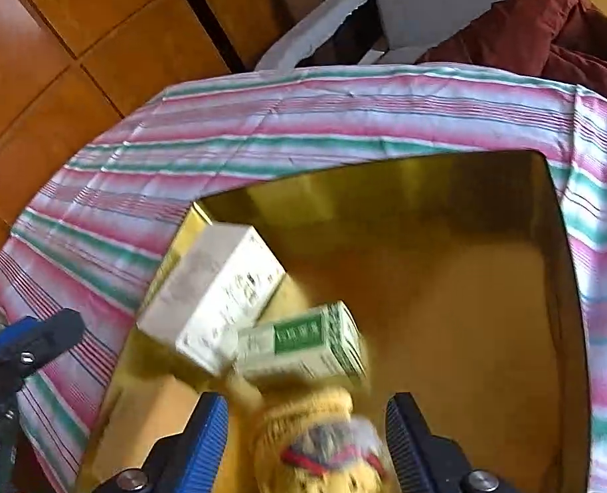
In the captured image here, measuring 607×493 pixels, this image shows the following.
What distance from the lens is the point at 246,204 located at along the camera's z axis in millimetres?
331

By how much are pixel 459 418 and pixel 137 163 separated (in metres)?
0.576

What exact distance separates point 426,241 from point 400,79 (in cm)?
24.1

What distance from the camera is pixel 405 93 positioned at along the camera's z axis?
15.95 inches

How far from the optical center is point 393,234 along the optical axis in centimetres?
29.3

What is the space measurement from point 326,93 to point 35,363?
1.396 feet

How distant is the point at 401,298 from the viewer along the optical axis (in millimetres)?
259

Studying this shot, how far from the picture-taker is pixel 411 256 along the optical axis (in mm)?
275

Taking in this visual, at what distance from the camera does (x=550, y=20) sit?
0.381 m

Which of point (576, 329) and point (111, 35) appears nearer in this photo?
point (576, 329)

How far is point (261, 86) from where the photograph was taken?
56.5 centimetres

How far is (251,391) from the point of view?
25.9 cm

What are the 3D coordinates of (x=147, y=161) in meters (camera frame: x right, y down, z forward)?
(-0.237, -0.134, 0.583)

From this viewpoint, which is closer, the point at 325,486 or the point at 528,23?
the point at 325,486

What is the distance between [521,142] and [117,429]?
0.368 meters

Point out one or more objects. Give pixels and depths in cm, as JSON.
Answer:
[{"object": "small green-striped box", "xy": [304, 344], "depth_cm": 22.8}]

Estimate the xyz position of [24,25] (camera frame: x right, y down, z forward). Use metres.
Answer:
(-0.615, -0.519, 0.660)

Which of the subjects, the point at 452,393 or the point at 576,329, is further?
the point at 452,393
